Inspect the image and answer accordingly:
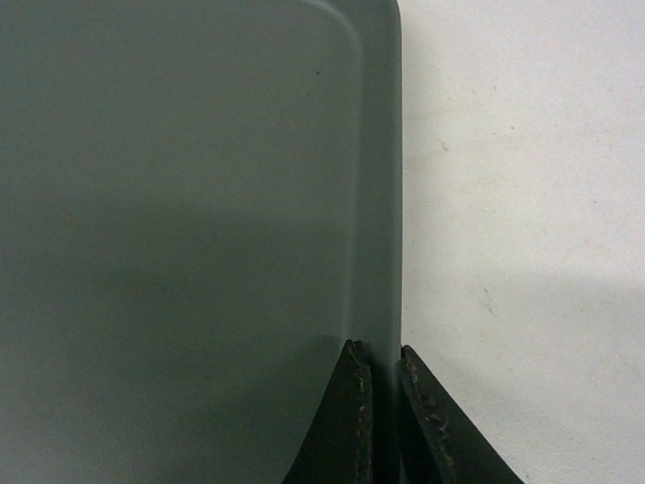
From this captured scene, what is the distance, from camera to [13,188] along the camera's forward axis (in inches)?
4.44

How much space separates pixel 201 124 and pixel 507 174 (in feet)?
0.285

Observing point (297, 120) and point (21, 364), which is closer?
point (21, 364)

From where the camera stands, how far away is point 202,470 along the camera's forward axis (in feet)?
0.309

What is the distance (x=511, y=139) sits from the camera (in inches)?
5.73

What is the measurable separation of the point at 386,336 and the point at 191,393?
0.138ft

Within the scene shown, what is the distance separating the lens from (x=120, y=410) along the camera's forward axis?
0.317 feet

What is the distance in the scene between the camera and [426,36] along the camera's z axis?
159mm

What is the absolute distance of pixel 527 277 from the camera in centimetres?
12.4

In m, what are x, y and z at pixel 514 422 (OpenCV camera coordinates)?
(0.043, 0.041, 0.108)

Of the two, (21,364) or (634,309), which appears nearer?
(21,364)

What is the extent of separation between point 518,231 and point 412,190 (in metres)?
0.031

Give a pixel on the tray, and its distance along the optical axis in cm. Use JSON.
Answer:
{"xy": [148, 194], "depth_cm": 12.0}

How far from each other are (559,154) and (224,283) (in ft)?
0.348

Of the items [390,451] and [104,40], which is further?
[104,40]

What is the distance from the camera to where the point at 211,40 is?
14.5cm

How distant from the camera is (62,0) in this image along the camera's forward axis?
143mm

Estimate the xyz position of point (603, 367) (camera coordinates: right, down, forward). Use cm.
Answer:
(6.8, 3.0, 11.6)
